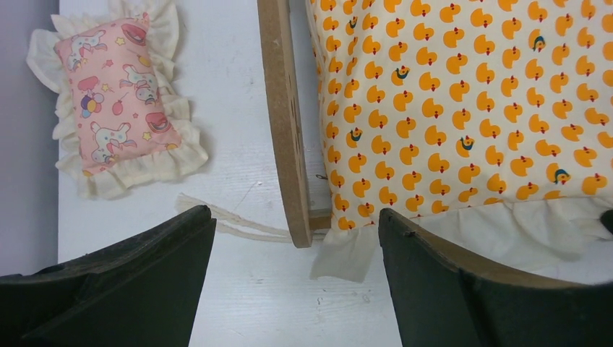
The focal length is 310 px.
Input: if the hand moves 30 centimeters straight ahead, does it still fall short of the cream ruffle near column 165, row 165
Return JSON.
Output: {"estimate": false}
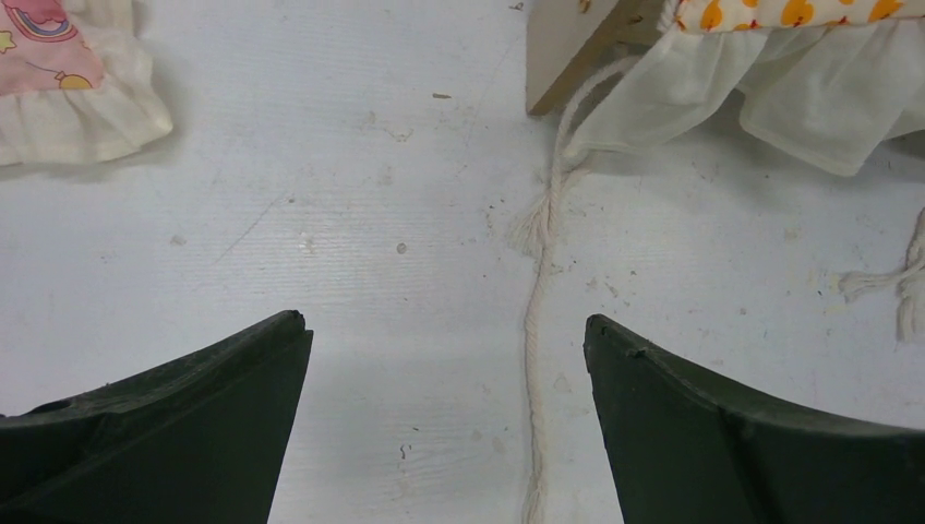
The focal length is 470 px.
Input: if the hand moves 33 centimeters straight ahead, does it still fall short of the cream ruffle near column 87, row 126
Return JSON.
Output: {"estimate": false}
